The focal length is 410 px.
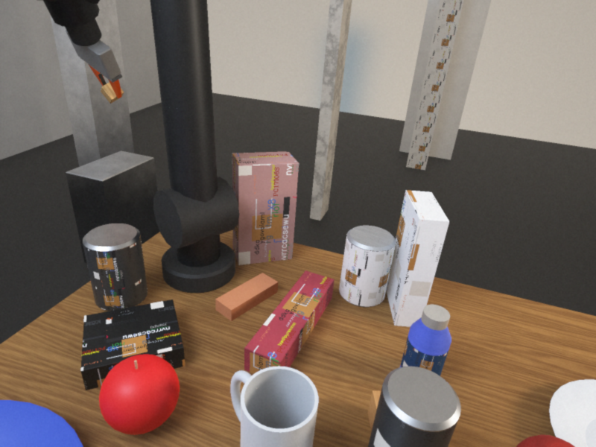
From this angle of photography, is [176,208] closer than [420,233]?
No

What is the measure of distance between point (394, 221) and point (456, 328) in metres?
1.77

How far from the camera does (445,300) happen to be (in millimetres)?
667

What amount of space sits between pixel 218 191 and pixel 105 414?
0.33m

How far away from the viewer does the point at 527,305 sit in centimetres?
67.0

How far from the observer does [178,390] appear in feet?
1.42

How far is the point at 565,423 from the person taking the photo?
1.510 feet

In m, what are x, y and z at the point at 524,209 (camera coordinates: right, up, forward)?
(1.452, 0.088, 2.620)

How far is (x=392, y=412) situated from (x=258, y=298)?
1.048ft

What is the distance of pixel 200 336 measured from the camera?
559 mm

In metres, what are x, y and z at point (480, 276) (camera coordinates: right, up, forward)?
(0.851, -0.248, 1.898)

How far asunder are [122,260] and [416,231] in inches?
15.52

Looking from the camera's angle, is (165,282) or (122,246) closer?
(122,246)

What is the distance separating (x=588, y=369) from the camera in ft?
1.82

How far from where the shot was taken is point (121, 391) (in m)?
0.40

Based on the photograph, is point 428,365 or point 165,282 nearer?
point 428,365

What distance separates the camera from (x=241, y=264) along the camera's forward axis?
2.350 ft
